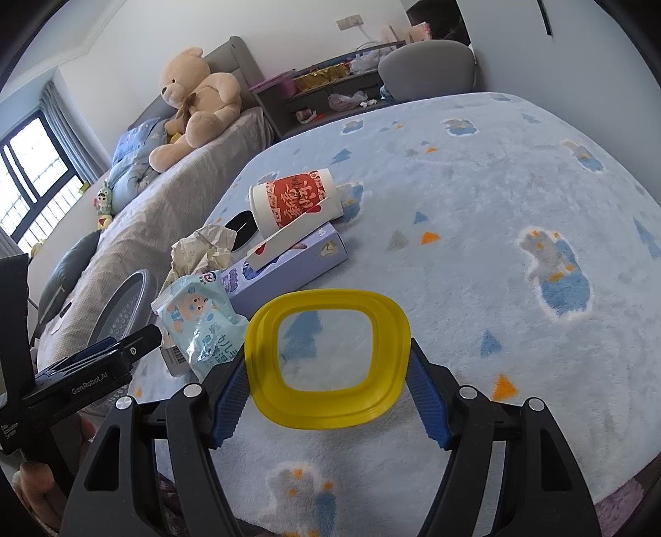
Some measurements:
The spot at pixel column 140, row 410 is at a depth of 59 mm.
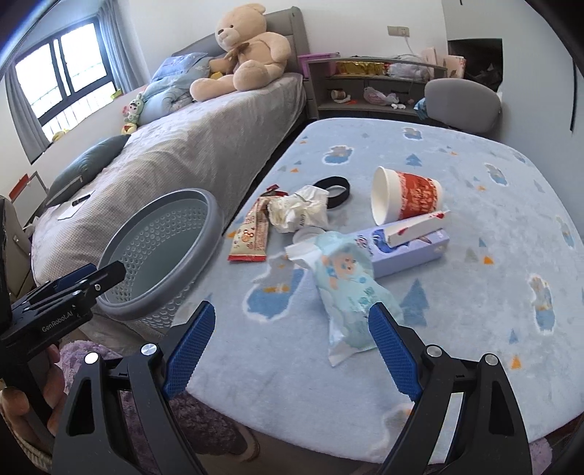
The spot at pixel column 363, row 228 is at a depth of 272 mm.
